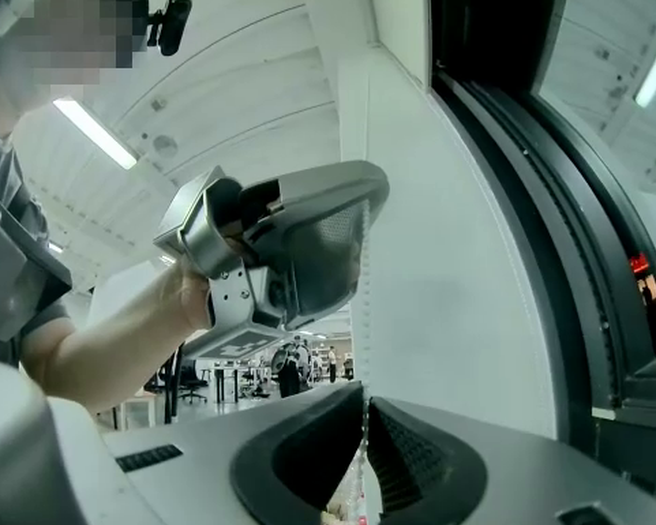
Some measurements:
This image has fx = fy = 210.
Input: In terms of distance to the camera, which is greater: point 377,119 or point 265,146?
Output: point 265,146
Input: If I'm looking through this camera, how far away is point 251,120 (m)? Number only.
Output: 1.45
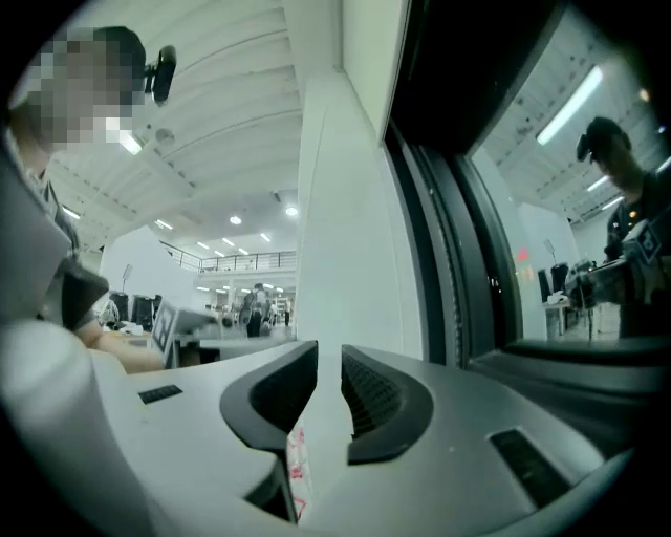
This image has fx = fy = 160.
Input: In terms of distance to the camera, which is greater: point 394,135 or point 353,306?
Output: point 394,135
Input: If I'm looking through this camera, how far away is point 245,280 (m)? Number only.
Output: 4.02
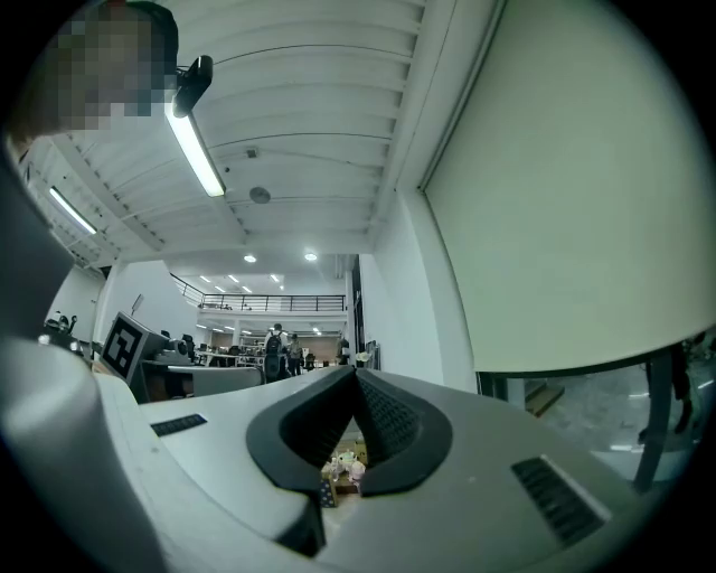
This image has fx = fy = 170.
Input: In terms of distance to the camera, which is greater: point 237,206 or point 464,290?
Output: point 237,206
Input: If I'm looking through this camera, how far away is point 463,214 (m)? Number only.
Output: 0.88
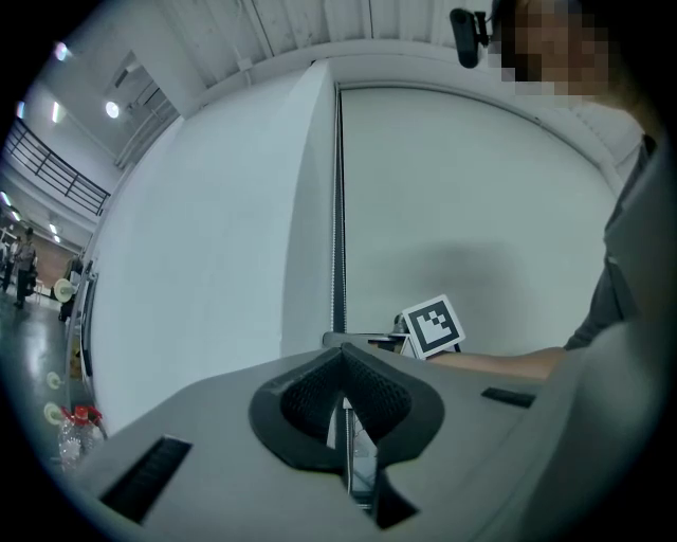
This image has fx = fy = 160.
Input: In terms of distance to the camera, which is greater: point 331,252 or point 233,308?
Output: point 331,252
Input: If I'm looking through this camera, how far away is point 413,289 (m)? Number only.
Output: 0.31
